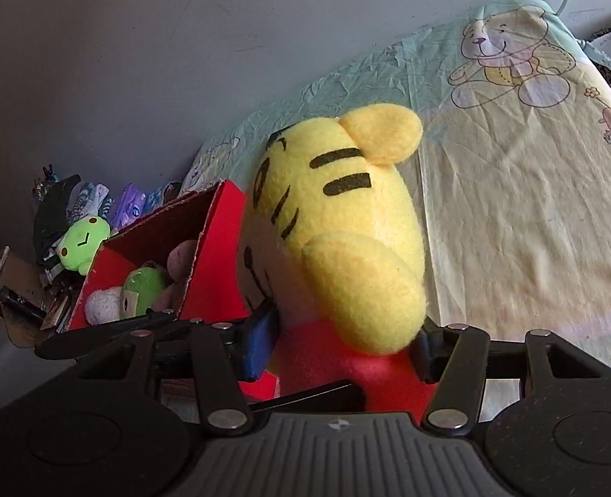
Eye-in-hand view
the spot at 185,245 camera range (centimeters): 39
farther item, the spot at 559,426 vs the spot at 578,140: spot at 578,140
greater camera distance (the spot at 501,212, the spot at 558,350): spot at 501,212
